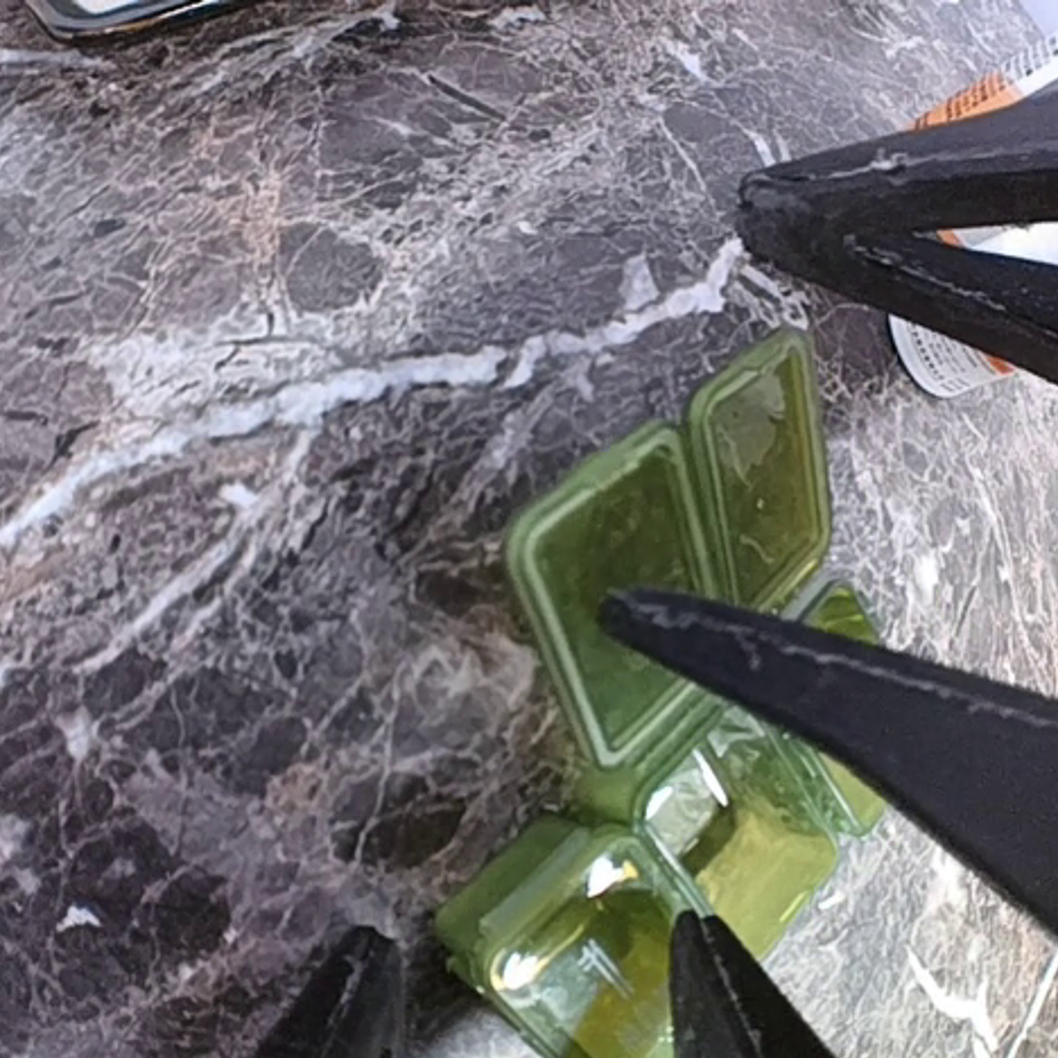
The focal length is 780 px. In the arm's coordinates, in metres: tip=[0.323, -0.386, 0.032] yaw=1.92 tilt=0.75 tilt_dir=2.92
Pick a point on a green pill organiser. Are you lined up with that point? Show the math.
Green pill organiser: at (706, 812)
Spot straight below the gripper: (537, 957)
Gap right in the picture ≈ 0.031 m
Gap up in the picture ≈ 0.017 m
Picture right, in the arm's axes = (cos(yaw), sin(yaw)) = (cos(1.92), sin(1.92)) = (-0.342, 0.940)
Picture up, in the arm's axes = (-sin(yaw), cos(yaw)) = (-0.940, -0.342)
Move = gap right × picture right + gap up × picture up = 0.031 × (-0.342, 0.940) + 0.017 × (-0.940, -0.342) = (-0.027, 0.023) m
Target = tip + move = (0.323, -0.386) + (-0.027, 0.023) = (0.296, -0.363) m
Distance to move = √((-0.027)² + 0.023²) = 0.035 m
Lined up (within 0.02 m)? 0.035 ≥ 0.02, so no
